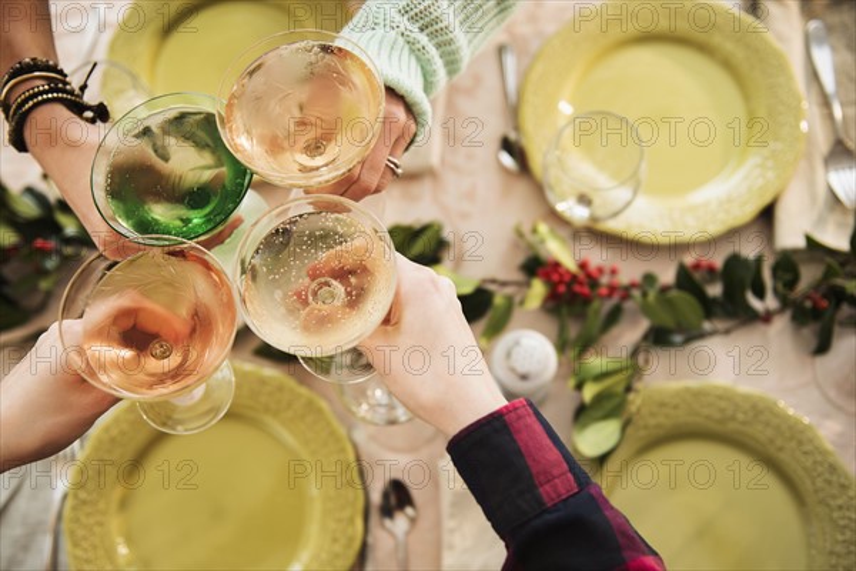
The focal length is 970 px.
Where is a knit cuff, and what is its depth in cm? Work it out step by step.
Position in the image: (397, 70)
Edges: (371, 30), (430, 123)
Size in the image = √((430 − 371)² + (123 − 30)²) = 110 px
True size ≈ 7.9 cm
Depth = focal length × true size ÷ size in the image = 970 × 7.9 ÷ 110 = 69.7 cm
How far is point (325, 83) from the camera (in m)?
0.67
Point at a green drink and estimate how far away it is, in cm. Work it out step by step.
Position in the image: (167, 170)
Edges: (93, 182), (237, 160)
Size in the image = √((237 − 93)² + (182 − 160)²) = 146 px
True size ≈ 9.8 cm
Depth = focal length × true size ÷ size in the image = 970 × 9.8 ÷ 146 = 65.1 cm
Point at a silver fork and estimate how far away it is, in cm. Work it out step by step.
Position in the image: (841, 146)
Edges: (815, 20), (851, 209)
Size in the image = √((851 − 815)² + (209 − 20)²) = 192 px
True size ≈ 15.8 cm
Depth = focal length × true size ÷ size in the image = 970 × 15.8 ÷ 192 = 79.8 cm
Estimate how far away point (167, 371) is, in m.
0.61
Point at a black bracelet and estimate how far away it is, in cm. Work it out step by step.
Position in the image: (50, 97)
Edges: (10, 119), (103, 103)
Size in the image = √((103 − 10)² + (119 − 103)²) = 94 px
True size ≈ 6.8 cm
Depth = focal length × true size ÷ size in the image = 970 × 6.8 ÷ 94 = 70.2 cm
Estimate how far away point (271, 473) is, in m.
0.76
